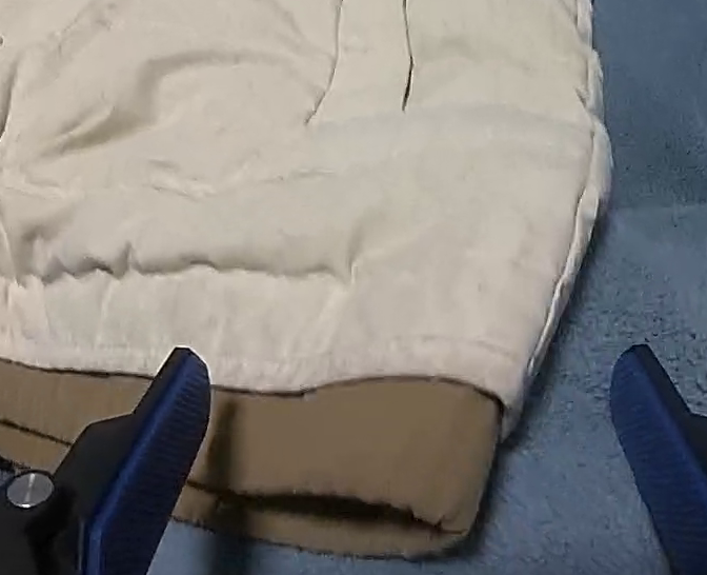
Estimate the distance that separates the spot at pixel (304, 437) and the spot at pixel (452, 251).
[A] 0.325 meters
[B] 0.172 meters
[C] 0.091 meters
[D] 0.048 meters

[D] 0.048 meters

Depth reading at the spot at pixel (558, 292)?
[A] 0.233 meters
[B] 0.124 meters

[B] 0.124 meters

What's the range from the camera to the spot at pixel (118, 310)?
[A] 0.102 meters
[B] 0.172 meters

[B] 0.172 meters

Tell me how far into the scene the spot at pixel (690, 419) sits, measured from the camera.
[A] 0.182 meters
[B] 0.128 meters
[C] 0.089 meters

[C] 0.089 meters

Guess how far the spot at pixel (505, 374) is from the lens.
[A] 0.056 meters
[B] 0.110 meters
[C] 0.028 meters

[B] 0.110 meters

